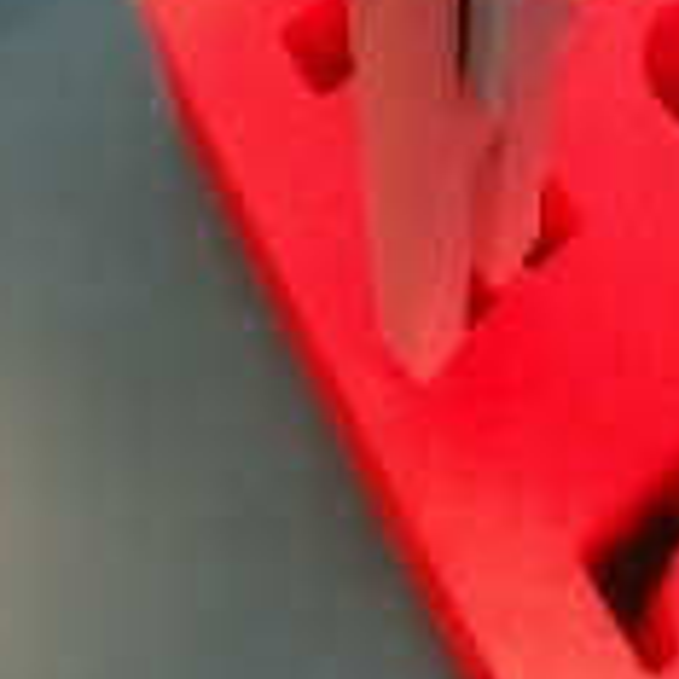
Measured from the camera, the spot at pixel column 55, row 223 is 303 mm away.
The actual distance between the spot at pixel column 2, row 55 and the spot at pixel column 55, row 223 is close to 62 mm.
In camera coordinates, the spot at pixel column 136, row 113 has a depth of 315 mm.
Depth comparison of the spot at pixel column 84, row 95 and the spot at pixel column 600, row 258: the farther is the spot at pixel column 84, row 95.
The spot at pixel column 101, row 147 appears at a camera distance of 311 mm.
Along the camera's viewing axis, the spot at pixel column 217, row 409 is 276 mm out.
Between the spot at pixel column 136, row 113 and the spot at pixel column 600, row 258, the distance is 170 mm.
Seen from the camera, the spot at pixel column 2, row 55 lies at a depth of 330 mm.
